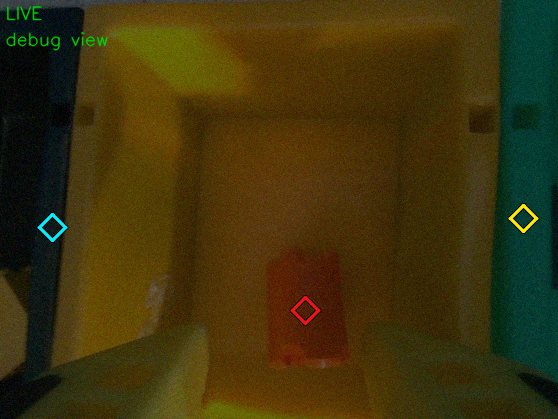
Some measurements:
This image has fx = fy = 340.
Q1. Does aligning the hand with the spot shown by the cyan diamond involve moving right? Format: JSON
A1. {"answer": false}

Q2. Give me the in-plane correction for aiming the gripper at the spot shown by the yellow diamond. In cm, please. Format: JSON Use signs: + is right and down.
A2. {"right_cm": 5.9, "down_cm": -3.4}

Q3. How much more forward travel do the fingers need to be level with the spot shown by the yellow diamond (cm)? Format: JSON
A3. {"answer_cm": 0.6}

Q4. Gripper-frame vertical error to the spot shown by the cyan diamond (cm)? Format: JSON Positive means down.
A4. {"down_cm": -2.3}

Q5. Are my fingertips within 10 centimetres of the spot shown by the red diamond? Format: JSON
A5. {"answer": true}

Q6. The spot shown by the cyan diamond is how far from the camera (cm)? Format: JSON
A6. {"answer_cm": 10.2}

